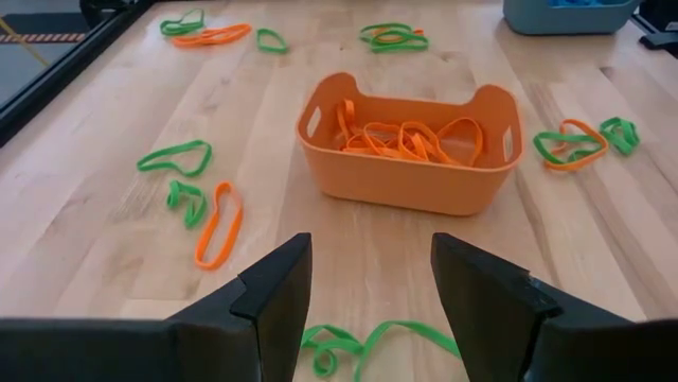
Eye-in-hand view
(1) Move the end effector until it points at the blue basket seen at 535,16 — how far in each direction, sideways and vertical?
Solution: Right: 22.6cm and up: 11.8cm
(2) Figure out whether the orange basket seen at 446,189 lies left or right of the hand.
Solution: Right
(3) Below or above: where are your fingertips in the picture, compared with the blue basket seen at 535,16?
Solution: Below
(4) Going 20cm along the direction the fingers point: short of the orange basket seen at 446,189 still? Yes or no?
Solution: No
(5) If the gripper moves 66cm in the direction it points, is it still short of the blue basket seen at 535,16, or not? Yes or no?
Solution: No
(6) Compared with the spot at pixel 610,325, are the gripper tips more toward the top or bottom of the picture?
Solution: Top
